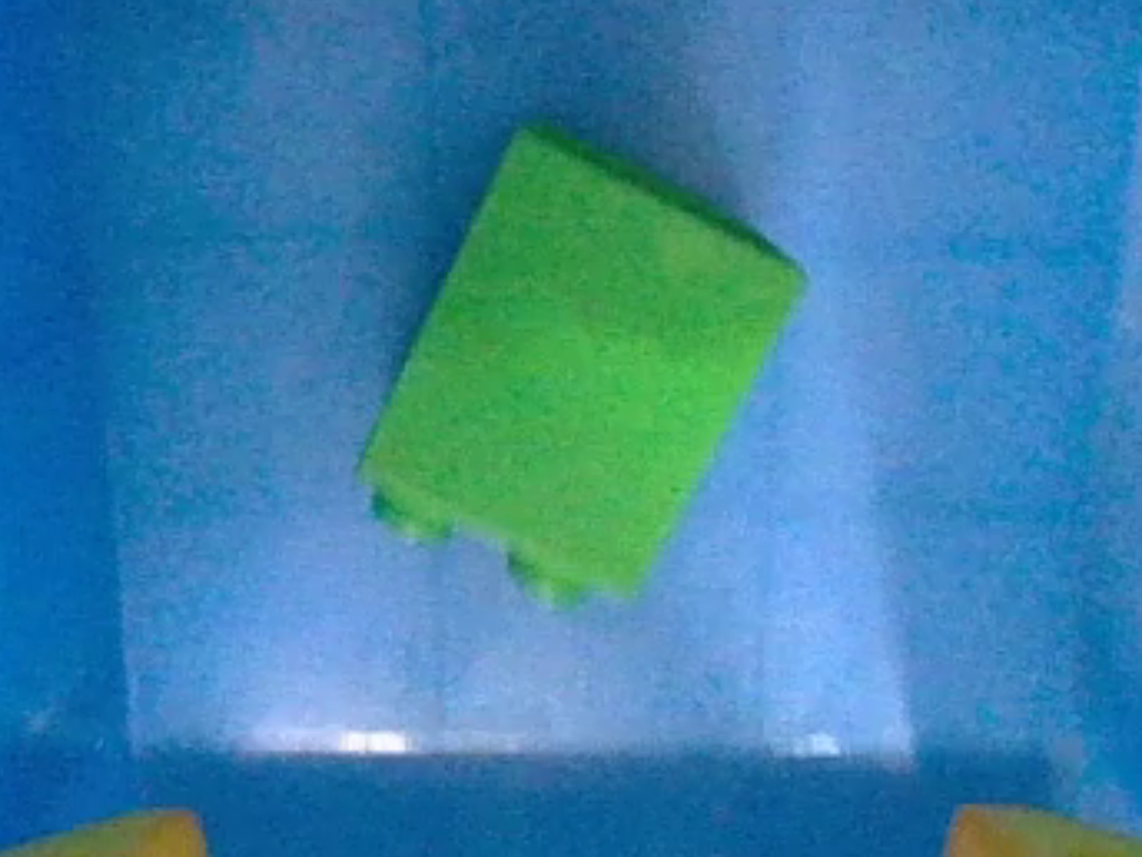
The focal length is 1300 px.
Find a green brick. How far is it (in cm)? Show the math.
Position in the image: (582, 363)
Edge pixels: (434, 306), (722, 451)
Size in the image = sqrt((722 - 434)**2 + (451 - 306)**2) = 322 px
Actual size ~ 3.1 cm
Depth = focal length * actual size / size in the image = 1300 * 3.1 / 322 = 12.5 cm
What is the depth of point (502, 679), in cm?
17.1
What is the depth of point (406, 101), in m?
0.152
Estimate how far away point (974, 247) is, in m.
0.157
